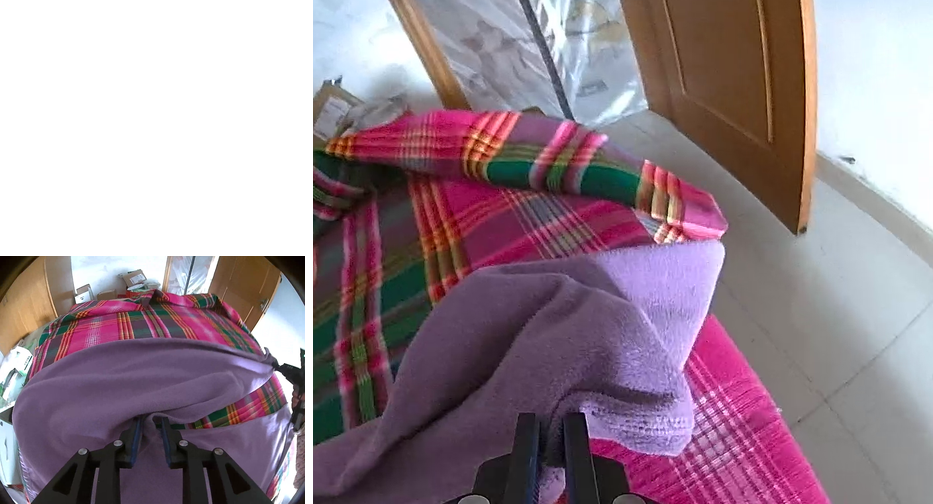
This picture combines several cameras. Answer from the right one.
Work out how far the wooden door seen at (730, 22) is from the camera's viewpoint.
Approximately 41.3 in
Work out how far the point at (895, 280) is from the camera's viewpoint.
Approximately 40.6 in
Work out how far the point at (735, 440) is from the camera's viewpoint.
Approximately 5.8 in
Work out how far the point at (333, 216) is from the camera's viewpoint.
Approximately 13.2 in
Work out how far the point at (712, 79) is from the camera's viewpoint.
Approximately 52.3 in
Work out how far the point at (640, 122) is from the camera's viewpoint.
Approximately 76.0 in
